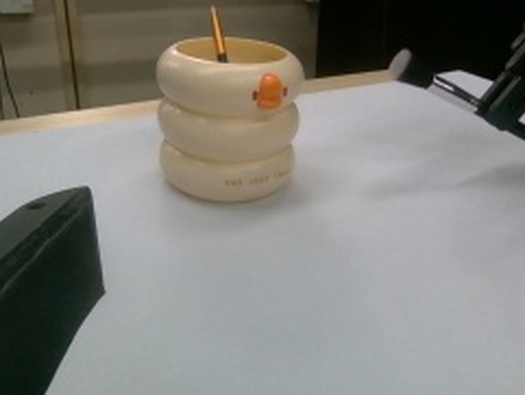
Question: At what distance from the camera does the thin stick near <216, 31> appear? A rough figure will do.
Answer: 14 inches

Question: how wide the cream ringed holder near <227, 125> is? A rough figure will do.
Answer: 4 inches

